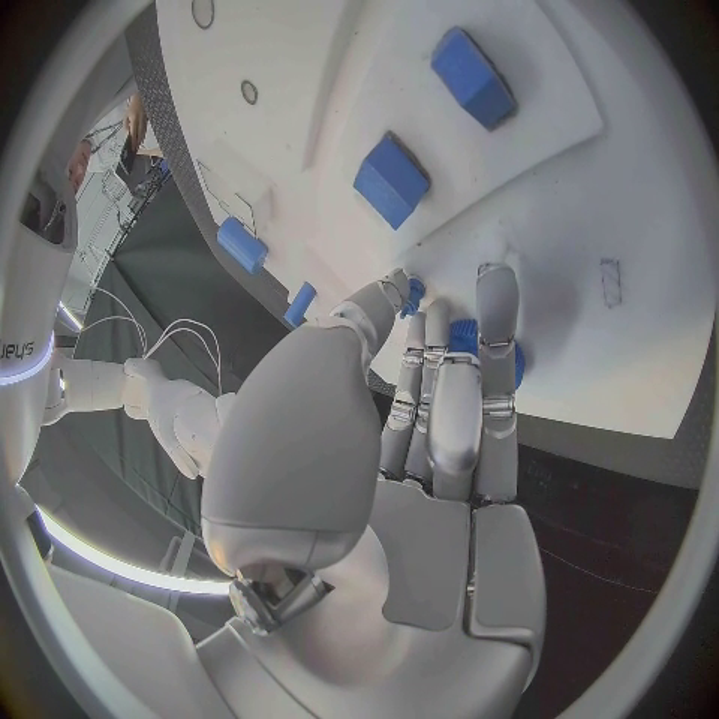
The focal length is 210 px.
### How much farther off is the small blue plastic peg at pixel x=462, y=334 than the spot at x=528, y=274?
Along the depth axis, the small blue plastic peg at pixel x=462, y=334 lies beyond the spot at x=528, y=274 by 4.1cm.

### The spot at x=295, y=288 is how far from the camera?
Relative to the camera, the spot at x=295, y=288 sits at a depth of 24.4cm.

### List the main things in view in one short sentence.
There is a grey robotic hand, a white table, several blue objects, another robot arm and some white cables.

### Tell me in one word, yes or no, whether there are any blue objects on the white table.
Yes

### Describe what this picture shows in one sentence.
A grey robotic hand reaches over a white table with several blue objects on it, seen through a round wide-angle view.

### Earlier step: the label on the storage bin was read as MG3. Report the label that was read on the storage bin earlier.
It was MG3.

